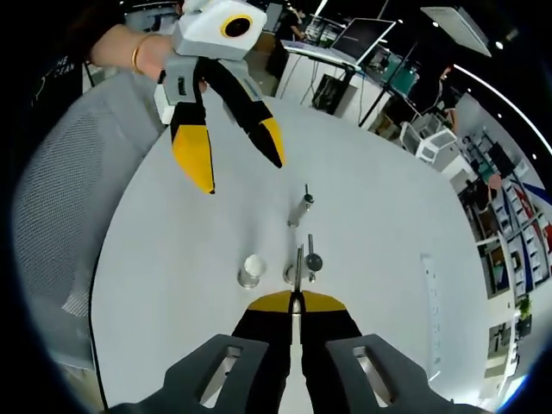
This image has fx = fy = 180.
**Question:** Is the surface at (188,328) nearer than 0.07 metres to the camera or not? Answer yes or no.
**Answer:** No

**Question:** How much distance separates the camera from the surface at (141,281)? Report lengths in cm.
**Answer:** I'd say 15.5 centimetres.

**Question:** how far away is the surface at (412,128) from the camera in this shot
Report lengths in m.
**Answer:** I'd say 1.512 metres.

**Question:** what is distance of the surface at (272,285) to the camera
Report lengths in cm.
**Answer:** Maybe 20.9 centimetres.

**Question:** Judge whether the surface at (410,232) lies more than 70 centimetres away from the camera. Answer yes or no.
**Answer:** No

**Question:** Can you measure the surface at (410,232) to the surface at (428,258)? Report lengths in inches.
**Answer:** Estimated: 3.2 inches.

